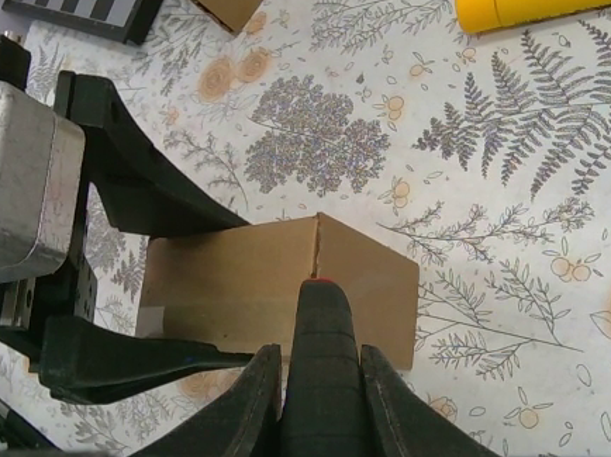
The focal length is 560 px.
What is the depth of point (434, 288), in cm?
31.0
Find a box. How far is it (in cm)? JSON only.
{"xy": [223, 288], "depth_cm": 25.6}
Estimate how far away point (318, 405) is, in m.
0.110
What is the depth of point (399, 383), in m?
0.114
